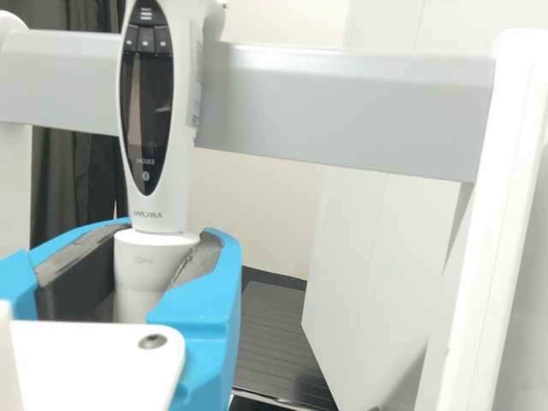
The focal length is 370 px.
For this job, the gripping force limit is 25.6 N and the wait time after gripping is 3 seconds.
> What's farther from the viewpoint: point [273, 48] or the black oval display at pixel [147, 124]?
Point [273, 48].
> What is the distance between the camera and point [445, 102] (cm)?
About 14.9 cm.
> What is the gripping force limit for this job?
The gripping force limit is 25.6 N.
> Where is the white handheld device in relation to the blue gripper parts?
Between the blue gripper parts
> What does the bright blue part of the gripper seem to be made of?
It seems to be made of plastic.
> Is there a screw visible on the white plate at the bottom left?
Yes, a screw is visible on the white plate.
